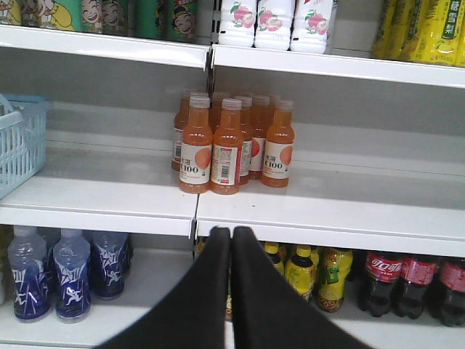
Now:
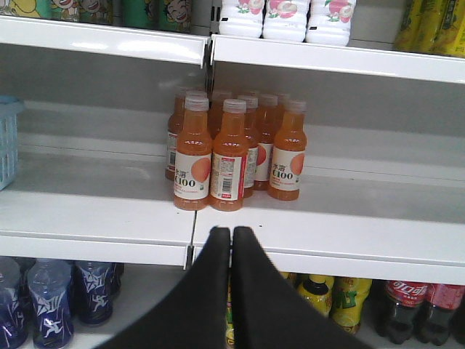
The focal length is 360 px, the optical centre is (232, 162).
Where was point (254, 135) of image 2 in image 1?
[249, 130]
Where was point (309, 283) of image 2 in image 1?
[296, 258]
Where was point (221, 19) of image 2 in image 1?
[220, 31]
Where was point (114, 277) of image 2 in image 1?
[126, 257]
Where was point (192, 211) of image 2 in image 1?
[195, 194]
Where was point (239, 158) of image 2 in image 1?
[235, 148]
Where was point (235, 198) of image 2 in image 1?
[232, 183]
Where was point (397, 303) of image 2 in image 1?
[376, 279]
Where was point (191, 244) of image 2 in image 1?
[195, 218]
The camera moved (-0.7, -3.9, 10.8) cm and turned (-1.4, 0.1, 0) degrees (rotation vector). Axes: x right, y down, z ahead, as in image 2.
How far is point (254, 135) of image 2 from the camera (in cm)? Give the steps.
Same point in image 1: (249, 130)
Lens distortion: small
Without the rotation = (249, 130) rotated by (1.4, -0.1, 0) degrees = (248, 121)
Parallax in y = 121 - 135 = -14 px
Pixels from centre = 121 - 162 = -41 px
Depth = (focal length * move down - pixels from centre * move ahead) / parallax = (360 * (-3.9) - (-41) * 10.8) / (-14) = (-1404 - (-442.8)) / (-14) = -961.2 / (-14) = 68.7 cm
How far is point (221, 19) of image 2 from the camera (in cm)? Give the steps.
Same point in image 1: (220, 31)
Lens distortion: small
Without the rotation = (220, 31) rotated by (1.4, -0.1, 0) degrees = (219, 21)
Parallax in x = 219 - 221 = -2 px, too small to triangulate
Estimated depth: about 52.4 cm
